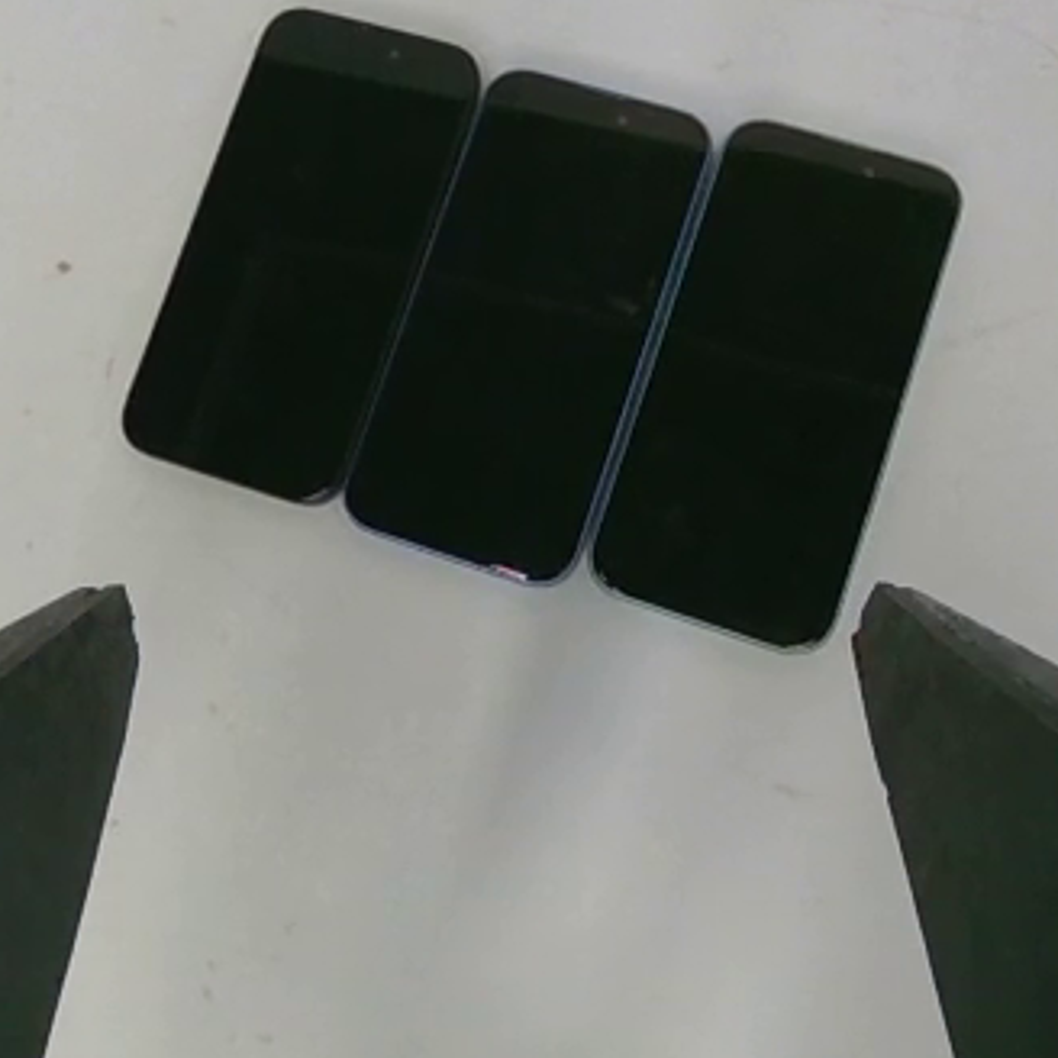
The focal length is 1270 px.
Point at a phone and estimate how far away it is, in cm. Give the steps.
Pixel: (353, 114)
Edge pixels: (220, 480), (382, 27)
Apparent span = √((382 - 220)² + (480 - 27)²) = 481 px
True span ≈ 14.8 cm
Depth = focal length × true span / apparent span = 1270 × 14.8 / 481 = 39.1 cm
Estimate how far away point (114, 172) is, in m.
0.397
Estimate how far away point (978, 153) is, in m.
0.374
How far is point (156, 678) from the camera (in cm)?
36.7
